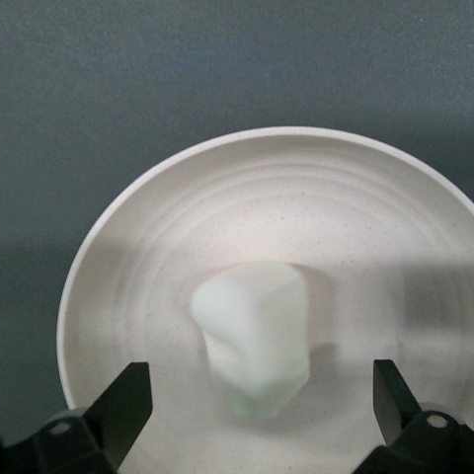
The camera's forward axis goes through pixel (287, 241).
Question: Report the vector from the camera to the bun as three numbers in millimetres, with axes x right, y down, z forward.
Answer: [-16, 48, 183]

